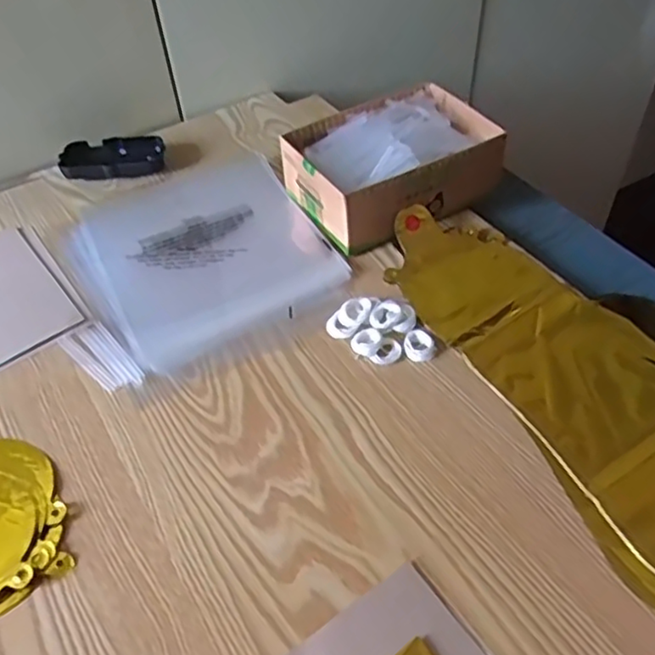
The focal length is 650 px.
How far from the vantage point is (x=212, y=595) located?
413 mm

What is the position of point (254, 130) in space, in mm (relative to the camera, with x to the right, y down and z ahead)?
(-88, -236, 778)

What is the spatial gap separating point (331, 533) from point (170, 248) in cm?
33.0

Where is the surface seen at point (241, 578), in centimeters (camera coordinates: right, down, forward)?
(-5.5, 16.2, 41.9)

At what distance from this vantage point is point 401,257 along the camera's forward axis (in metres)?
0.61

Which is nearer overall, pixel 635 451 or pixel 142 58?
pixel 635 451

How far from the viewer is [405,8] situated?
40.09 inches

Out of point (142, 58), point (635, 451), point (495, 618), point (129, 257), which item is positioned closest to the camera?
point (495, 618)

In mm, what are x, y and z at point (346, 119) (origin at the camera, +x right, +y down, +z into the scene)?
(20, -213, 665)

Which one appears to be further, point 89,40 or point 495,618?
point 89,40

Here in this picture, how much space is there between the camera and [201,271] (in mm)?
618

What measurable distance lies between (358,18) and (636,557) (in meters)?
0.92

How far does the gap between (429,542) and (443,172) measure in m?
0.33

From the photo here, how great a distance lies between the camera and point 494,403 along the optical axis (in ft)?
1.64

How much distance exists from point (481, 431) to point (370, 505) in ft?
0.33

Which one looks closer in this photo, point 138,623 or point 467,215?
point 138,623

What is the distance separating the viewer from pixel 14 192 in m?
0.71

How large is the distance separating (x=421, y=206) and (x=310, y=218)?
11.2 centimetres

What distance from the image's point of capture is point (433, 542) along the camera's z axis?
16.89 inches

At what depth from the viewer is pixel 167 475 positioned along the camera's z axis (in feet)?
1.55

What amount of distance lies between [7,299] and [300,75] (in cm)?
72.2

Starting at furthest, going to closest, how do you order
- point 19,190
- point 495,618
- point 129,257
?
point 19,190 > point 129,257 > point 495,618

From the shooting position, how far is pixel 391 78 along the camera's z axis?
43.84 inches
